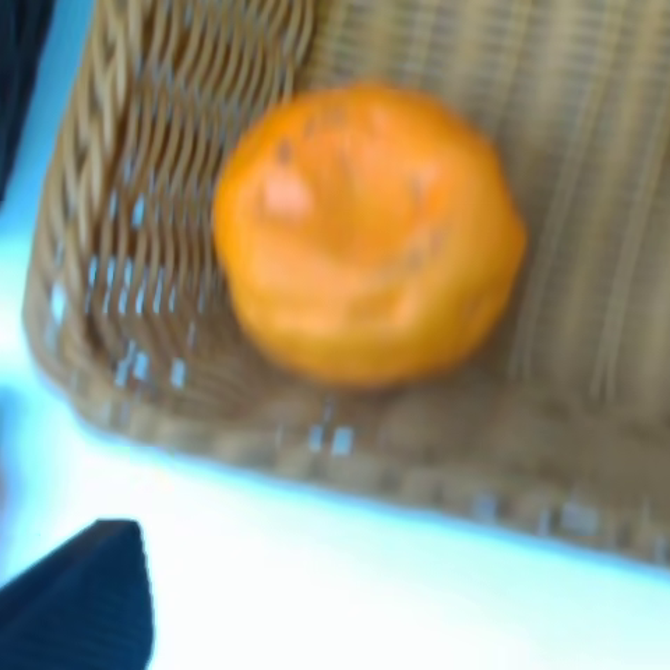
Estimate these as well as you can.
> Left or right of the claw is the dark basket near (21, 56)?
left
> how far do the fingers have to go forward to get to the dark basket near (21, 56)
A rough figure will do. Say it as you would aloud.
one hundred sixty-three millimetres
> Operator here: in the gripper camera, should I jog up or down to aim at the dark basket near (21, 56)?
up
